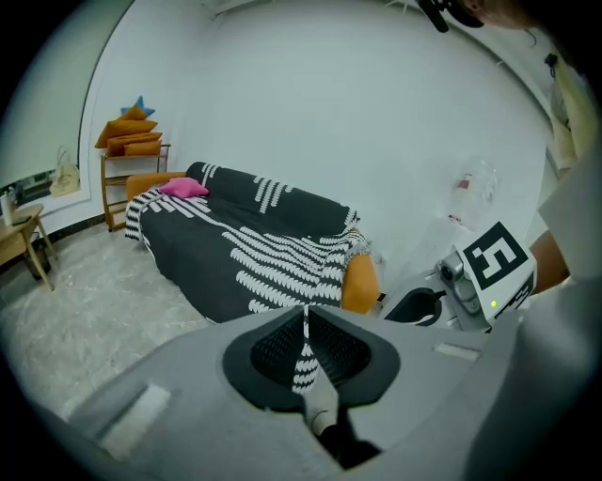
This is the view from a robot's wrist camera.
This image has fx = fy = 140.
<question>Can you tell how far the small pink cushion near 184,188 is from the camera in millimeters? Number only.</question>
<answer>835</answer>
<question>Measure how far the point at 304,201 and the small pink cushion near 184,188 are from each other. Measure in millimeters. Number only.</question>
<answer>879</answer>
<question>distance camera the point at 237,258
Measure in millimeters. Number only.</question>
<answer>527</answer>
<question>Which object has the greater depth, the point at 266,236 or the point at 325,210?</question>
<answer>point at 325,210</answer>
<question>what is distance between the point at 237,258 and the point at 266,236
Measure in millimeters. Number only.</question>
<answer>243</answer>
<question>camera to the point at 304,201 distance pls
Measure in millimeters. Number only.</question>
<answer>912</answer>
